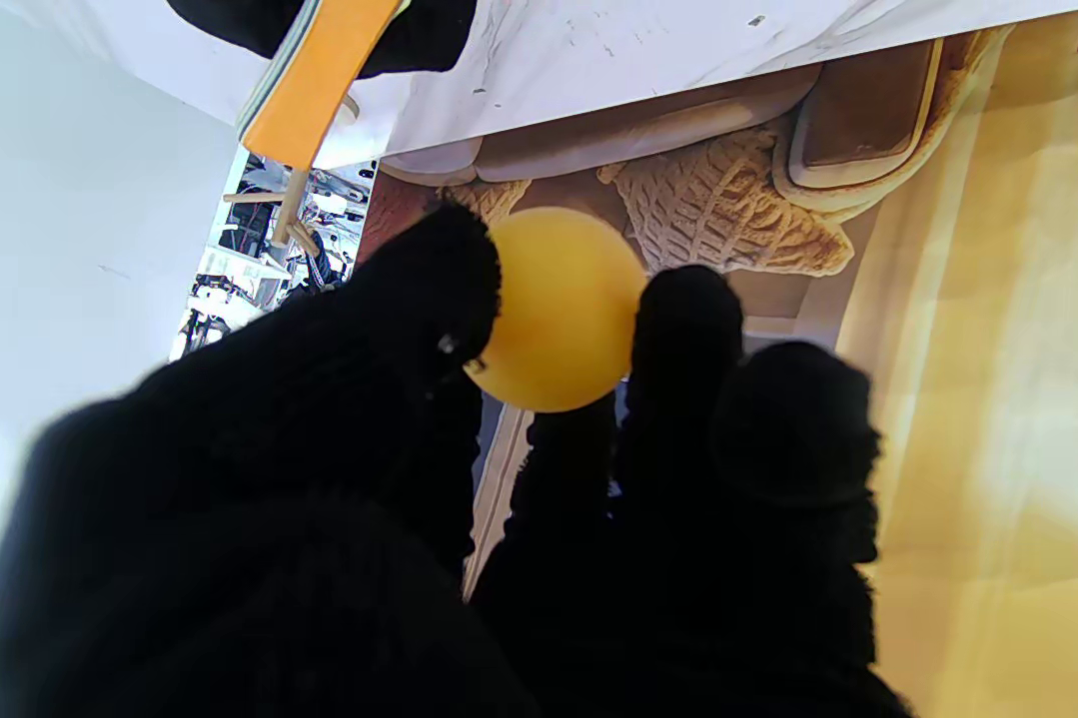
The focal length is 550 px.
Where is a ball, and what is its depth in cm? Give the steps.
Position in the image: (552, 362)
Opposite edges: (541, 412), (575, 211)
Span in the image = sqrt((575 - 541)^2 + (412 - 211)^2) = 204 px
True span ≈ 4.3 cm
Distance = focal length * true span / span in the image = 550 * 4.3 / 204 = 11.6 cm
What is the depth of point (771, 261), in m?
0.483
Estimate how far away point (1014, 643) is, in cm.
31.6
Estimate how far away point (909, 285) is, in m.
0.402
